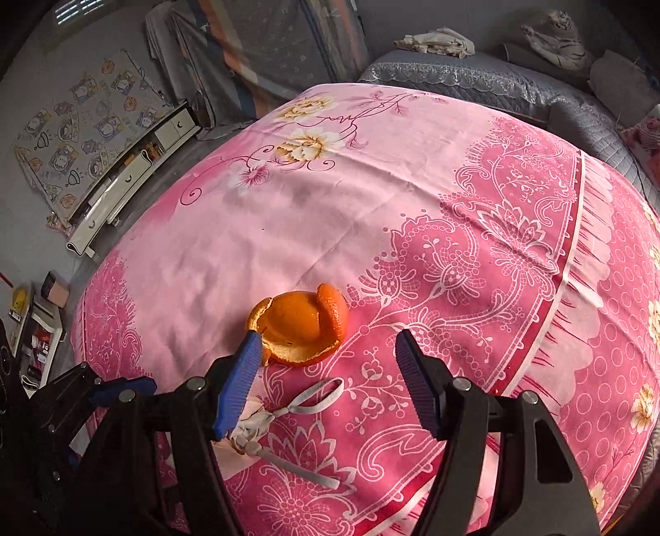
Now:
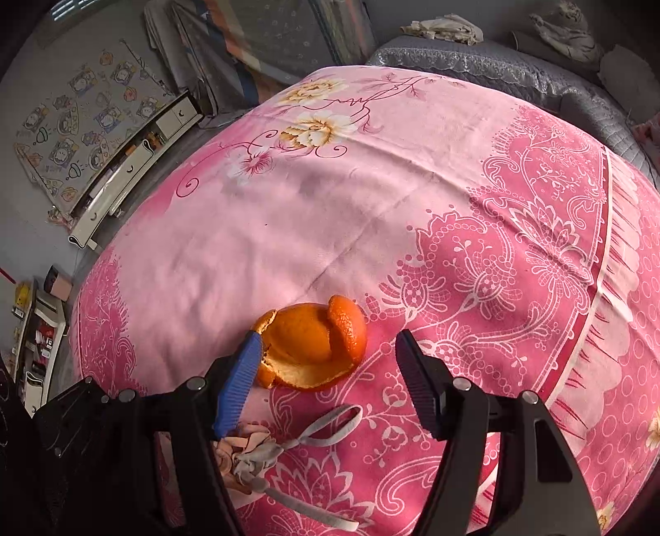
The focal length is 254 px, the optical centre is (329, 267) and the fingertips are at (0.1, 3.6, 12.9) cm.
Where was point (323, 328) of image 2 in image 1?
[313, 311]
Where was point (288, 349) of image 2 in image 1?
[282, 331]
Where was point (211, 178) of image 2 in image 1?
[213, 188]
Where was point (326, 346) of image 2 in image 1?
[315, 326]
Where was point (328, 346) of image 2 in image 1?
[317, 327]
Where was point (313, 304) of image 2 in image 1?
[304, 292]
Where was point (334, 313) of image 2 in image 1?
[322, 297]
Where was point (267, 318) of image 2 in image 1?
[265, 303]
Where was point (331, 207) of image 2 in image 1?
[319, 214]
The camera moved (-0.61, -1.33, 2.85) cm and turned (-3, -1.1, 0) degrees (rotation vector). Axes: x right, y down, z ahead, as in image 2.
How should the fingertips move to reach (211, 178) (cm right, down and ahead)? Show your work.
Same point in image 1: (213, 188)
Lens distortion: too large to triangulate
Estimated depth ≈ 27.0 cm
Right of the camera ≈ -14.2 cm
Down from the camera ≈ -10.8 cm
From the fingertips = (right, down, depth) - fingertips = (-14.2, -10.8, 27.0) - (0.1, 3.6, 12.9) = (-14.3, -14.4, 14.1) cm
Between the fingers? no
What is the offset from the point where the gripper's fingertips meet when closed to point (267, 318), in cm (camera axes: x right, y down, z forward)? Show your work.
Same point in image 1: (265, 303)
Lens distortion: small
Corrected for the turn = (265, 303) rotated by (3, 1.1, 0) degrees = (271, 289)
Shift in y = 289 - 318 = -29 px
Pixels from centre = 289 - 267 = 22 px
Depth = (focal length · move down - pixels from centre · move ahead) / shift = (254 · (-1.33) - 22 · 2.85) / (-29) = (-337.82 - 62.7) / (-29) = -400.52 / (-29) = 13.8 cm
Right of the camera = (x - centre x) · depth / focal length = (267 - 329) · 13.8 / 254 = -3.4 cm
Down from the camera = (y - centre y) · depth / focal length = (318 - 267) · 13.8 / 254 = 2.8 cm
From the fingertips = (right, down, depth) - fingertips = (-3.4, 2.8, 13.8) - (0.1, 3.6, 12.9) = (-3.5, -0.8, 0.9) cm
Between the fingers? maybe
